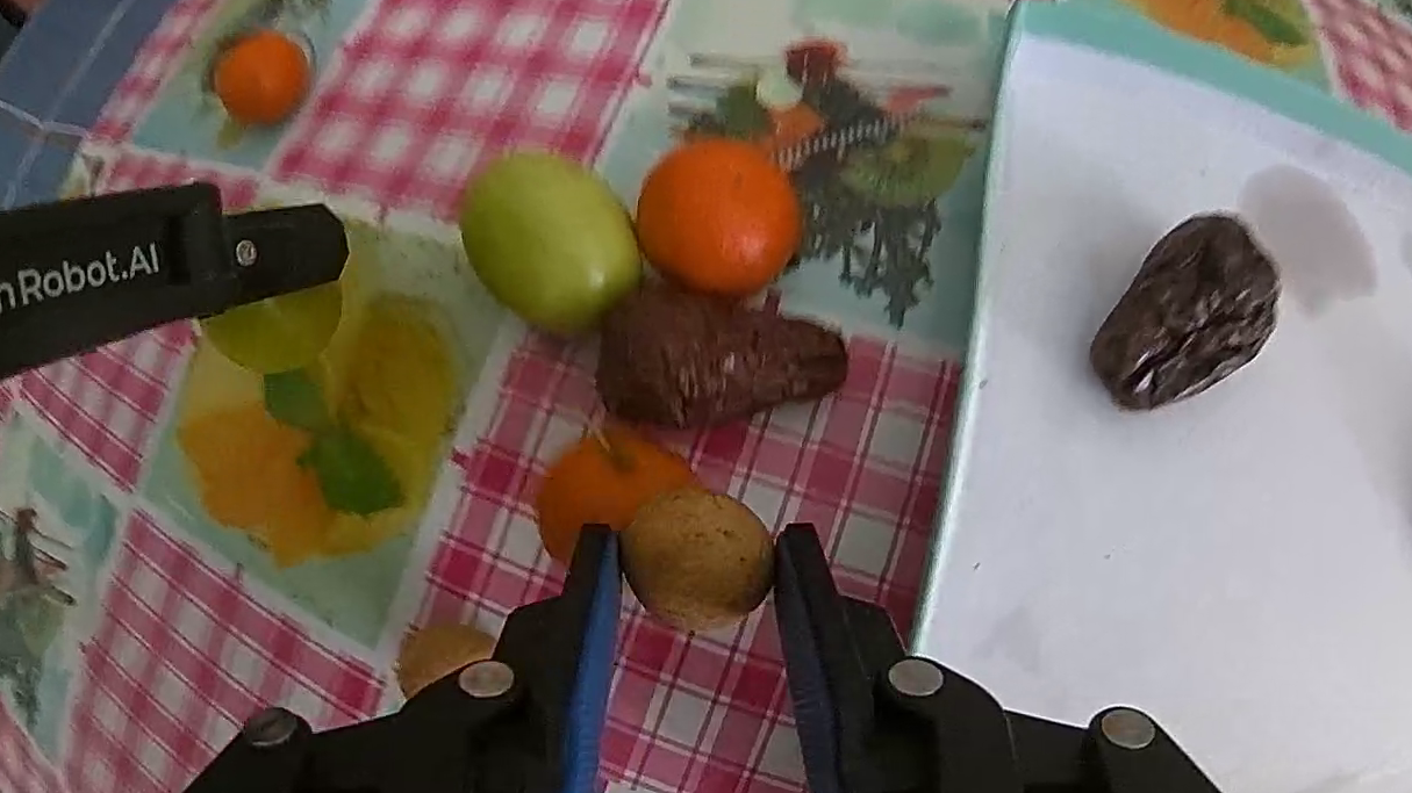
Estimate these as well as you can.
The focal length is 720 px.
### Does the small round tan fruit @ (x=695, y=552) measure less than 0.013 metres from side to side? Answer in JSON.
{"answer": false}

### How far into the scene is the dark brown fruit @ (x=1192, y=316), counting from the camera, in m? Answer in JSON.
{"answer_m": 0.128}

